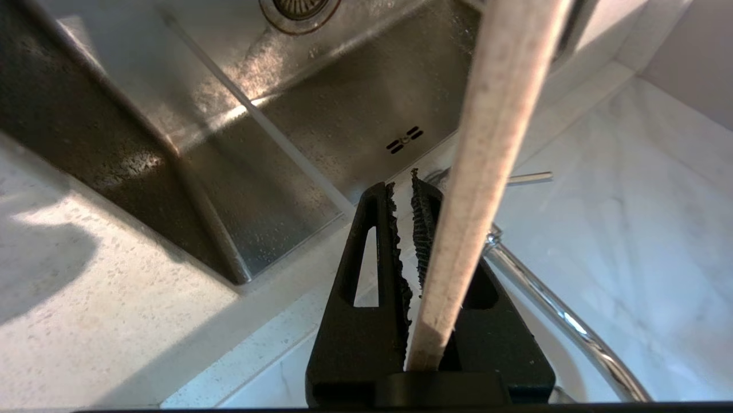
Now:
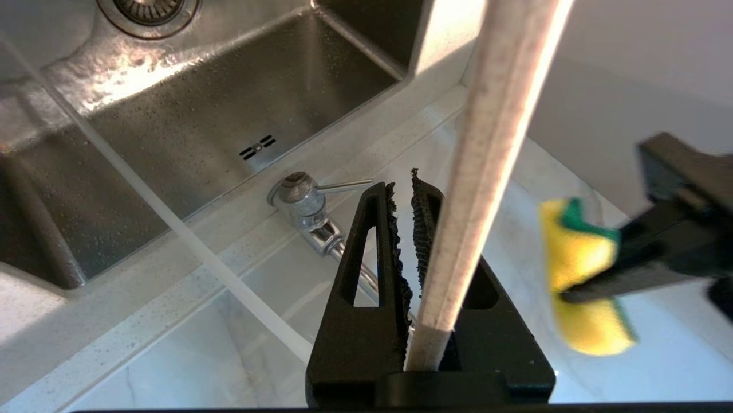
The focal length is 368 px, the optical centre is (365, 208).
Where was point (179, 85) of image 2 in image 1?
[321, 80]
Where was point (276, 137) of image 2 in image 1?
[423, 128]
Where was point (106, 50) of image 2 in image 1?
[261, 48]
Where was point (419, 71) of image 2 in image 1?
[580, 46]
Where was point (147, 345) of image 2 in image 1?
[297, 342]
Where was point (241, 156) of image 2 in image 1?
[389, 149]
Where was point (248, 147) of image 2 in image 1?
[395, 140]
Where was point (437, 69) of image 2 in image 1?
[597, 43]
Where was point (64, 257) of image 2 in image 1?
[232, 253]
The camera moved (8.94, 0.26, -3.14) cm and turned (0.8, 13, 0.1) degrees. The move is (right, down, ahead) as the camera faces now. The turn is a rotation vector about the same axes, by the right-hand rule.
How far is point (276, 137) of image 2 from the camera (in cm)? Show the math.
Same point in image 1: (423, 128)
Lens distortion: small
Without the rotation = (423, 128) rotated by (-0.8, -13, -0.1) degrees = (339, 134)
Parallax in x = 339 - 276 = 63 px
Pixels from centre = 339 - 365 = -26 px
Depth = (focal length * move right - pixels from centre * move ahead) / parallax = (368 * 8.94 - (-26) * (-3.14)) / 63 = (3289.92 - 81.64) / 63 = 3208.28 / 63 = 50.9 cm
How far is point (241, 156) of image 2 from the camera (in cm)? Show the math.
Same point in image 1: (389, 149)
Lens distortion: small
Without the rotation = (389, 149) rotated by (-0.8, -13, -0.1) degrees = (305, 154)
Parallax in x = 305 - 241 = 64 px
Pixels from centre = 305 - 365 = -60 px
Depth = (focal length * move right - pixels from centre * move ahead) / parallax = (368 * 8.94 - (-60) * (-3.14)) / 64 = (3289.92 - 188.4) / 64 = 3101.52 / 64 = 48.5 cm
